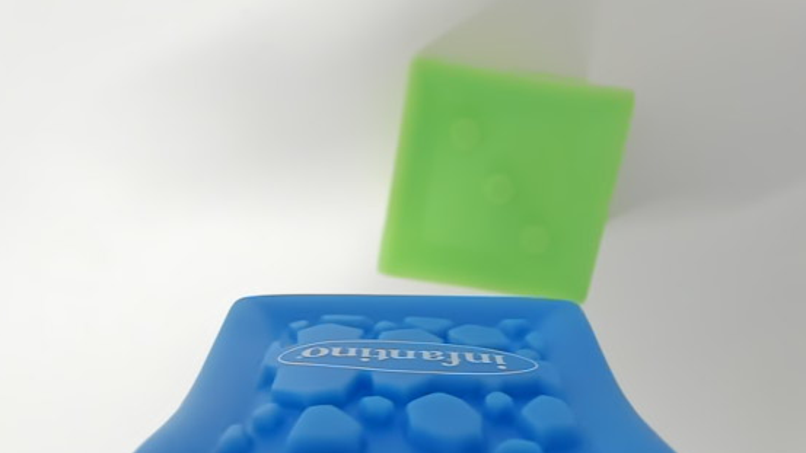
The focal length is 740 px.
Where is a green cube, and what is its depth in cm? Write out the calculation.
Pixel: (507, 188)
Edge pixels: (394, 158), (612, 194)
Size in pixels = √((612 − 394)² + (194 − 158)²) = 221 px
Real size ≈ 5.5 cm
Depth = focal length × real size ÷ size in pixels = 740 × 5.5 ÷ 221 = 18.4 cm
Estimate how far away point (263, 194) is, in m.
0.236
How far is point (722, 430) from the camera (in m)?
0.258
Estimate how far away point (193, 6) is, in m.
0.221
